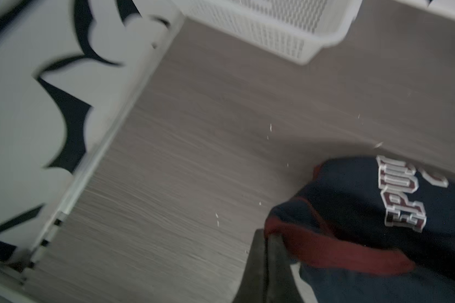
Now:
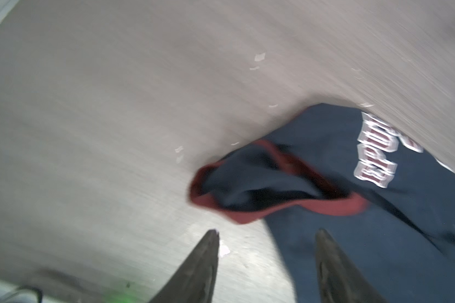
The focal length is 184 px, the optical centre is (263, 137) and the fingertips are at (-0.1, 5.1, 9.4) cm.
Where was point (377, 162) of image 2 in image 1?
[404, 206]
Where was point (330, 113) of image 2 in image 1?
[343, 166]
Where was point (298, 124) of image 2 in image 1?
[316, 182]
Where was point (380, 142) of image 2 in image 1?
[401, 184]
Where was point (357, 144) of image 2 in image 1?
[379, 192]
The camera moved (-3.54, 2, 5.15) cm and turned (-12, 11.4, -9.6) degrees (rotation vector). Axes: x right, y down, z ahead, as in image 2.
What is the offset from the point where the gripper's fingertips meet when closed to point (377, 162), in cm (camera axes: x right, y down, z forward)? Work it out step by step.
Same point in image 1: (404, 206)
Lens distortion: small
With the camera's turn undone = (404, 206) rotated by (12, -11.4, 9.6) degrees = (339, 176)
Shift in x = 339 − 377 = -38 px
Pixels from centre = 339 − 263 = 76 px
Depth = (focal length × move right − pixels from centre × move ahead) ÷ shift = (184 × (-3.54) − 76 × 5.15) ÷ (-38) = (-651.36 − 391.4) ÷ (-38) = -1042.76 ÷ (-38) = 27.4 cm
Right of the camera ≈ 17.0 cm
Down from the camera ≈ 3.5 cm
Offset = (right, down, depth) − fingertips = (17.0, 3.5, 27.4) − (-0.1, 5.1, 9.4) = (17.1, -1.6, 18.0) cm
Would closing now pinch that exact spot? no
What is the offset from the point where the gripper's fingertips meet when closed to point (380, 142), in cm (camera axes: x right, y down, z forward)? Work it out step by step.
Same point in image 1: (401, 184)
Lens distortion: small
With the camera's turn undone = (401, 184) rotated by (12, -11.4, 9.6) degrees = (342, 158)
Shift in x = 342 − 380 = -38 px
Pixels from centre = 342 − 263 = 79 px
Depth = (focal length × move right − pixels from centre × move ahead) ÷ shift = (184 × (-3.54) − 79 × 5.15) ÷ (-38) = (-651.36 − 406.85) ÷ (-38) = -1058.21 ÷ (-38) = 27.8 cm
Right of the camera = (x − centre x) × depth ÷ focal length = (380 − 263) × 27.8 ÷ 184 = 17.7 cm
Down from the camera = (y − centre y) × depth ÷ focal length = (142 − 137) × 27.8 ÷ 184 = 0.8 cm
Offset = (right, down, depth) − fingertips = (17.7, 0.8, 27.8) − (-0.1, 5.1, 9.4) = (17.8, -4.3, 18.4) cm
Would closing now pinch that exact spot? no
